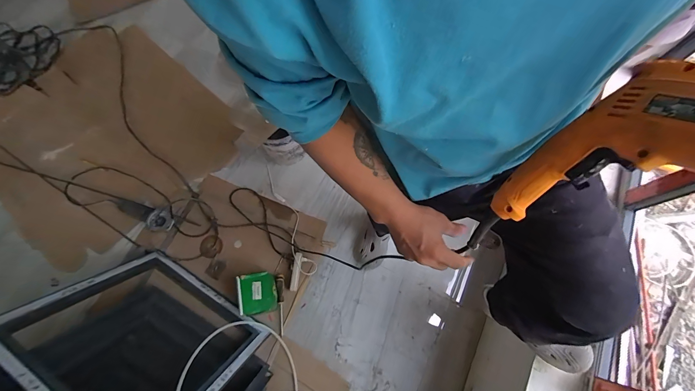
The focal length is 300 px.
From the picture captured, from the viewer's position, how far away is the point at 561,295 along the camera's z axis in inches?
17.17

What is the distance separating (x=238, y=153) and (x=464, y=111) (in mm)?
1308

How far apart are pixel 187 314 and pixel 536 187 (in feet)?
4.346

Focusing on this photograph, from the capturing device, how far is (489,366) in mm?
1033

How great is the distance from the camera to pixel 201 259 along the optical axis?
1.234 meters

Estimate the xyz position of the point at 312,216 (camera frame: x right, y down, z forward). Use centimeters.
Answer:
(-15.2, 8.9, 129.8)

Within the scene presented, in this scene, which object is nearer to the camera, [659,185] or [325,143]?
[325,143]

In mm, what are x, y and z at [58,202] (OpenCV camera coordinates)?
(-1297, 32, 1338)

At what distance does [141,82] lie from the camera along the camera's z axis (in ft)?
5.370

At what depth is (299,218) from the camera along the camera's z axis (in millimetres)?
1285

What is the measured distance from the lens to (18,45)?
1.703 m

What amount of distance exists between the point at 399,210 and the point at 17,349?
3.549 feet

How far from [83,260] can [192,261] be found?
1.923ft

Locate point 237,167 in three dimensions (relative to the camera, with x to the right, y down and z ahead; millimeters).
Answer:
(-510, -129, 1381)

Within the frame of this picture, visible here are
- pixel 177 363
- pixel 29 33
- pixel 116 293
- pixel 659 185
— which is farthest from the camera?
pixel 29 33

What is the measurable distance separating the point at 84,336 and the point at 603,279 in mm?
1394

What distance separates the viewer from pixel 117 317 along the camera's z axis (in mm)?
1083

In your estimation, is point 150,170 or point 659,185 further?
point 150,170

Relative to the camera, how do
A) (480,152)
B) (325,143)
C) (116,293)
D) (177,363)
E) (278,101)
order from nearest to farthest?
(278,101), (480,152), (325,143), (177,363), (116,293)

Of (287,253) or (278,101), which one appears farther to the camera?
(287,253)

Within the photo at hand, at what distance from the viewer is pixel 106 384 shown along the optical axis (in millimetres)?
977

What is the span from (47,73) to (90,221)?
86.3 cm

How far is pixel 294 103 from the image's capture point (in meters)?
0.280
